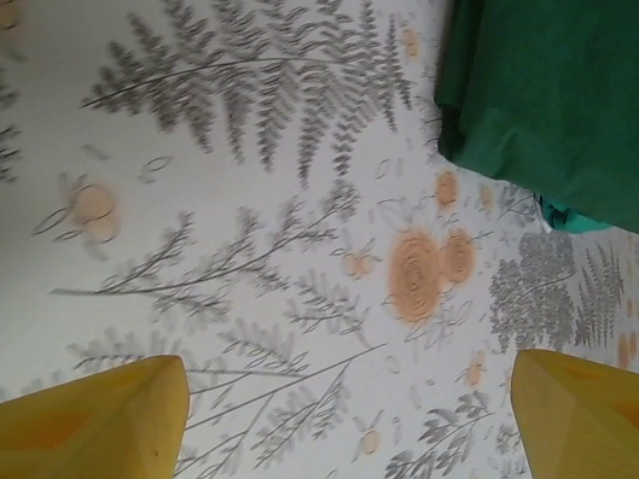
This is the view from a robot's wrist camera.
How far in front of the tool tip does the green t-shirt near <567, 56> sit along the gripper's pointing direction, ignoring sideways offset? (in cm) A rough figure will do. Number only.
21
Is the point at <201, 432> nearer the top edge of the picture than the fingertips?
no
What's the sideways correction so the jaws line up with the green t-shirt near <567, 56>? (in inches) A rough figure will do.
right: 5
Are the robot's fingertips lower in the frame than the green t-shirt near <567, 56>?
yes
